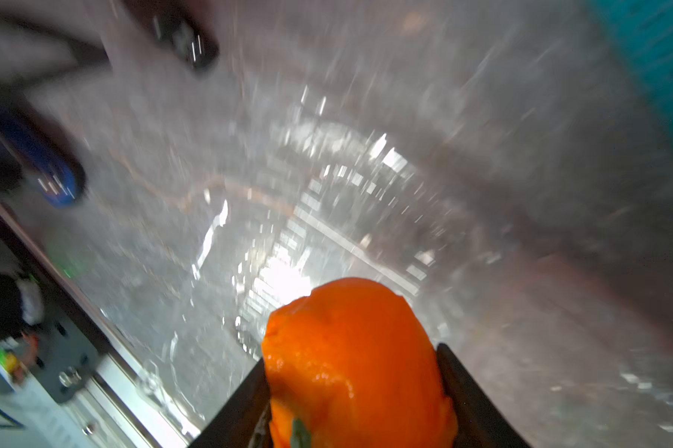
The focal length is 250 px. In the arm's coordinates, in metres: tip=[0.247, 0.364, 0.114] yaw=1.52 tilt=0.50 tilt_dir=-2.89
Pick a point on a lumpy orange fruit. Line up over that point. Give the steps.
Lumpy orange fruit: pixel (354, 372)
Going straight down, the gripper lands at: (355, 363)
Offset right in the picture ≈ 0.004 m
Offset up in the picture ≈ 0.014 m (as if seen from straight overhead; perspective puts the point's pixel below the landing spot)
Picture right, in the arm's axes = (cos(yaw), sin(yaw)) = (cos(1.52), sin(1.52)) = (0.051, 0.999)
Picture up, in the arm's axes = (-sin(yaw), cos(yaw)) = (-0.999, 0.051)
Move = offset right × picture right + offset up × picture up = 0.004 × (0.051, 0.999) + 0.014 × (-0.999, 0.051) = (-0.014, 0.005) m
New position = tip + move = (0.247, 0.364) + (-0.014, 0.005) = (0.233, 0.369) m
Length of the move = √((-0.014)² + 0.005²) = 0.015 m
Lined up before moving (within 0.02 m)? 0.015 < 0.02, so yes
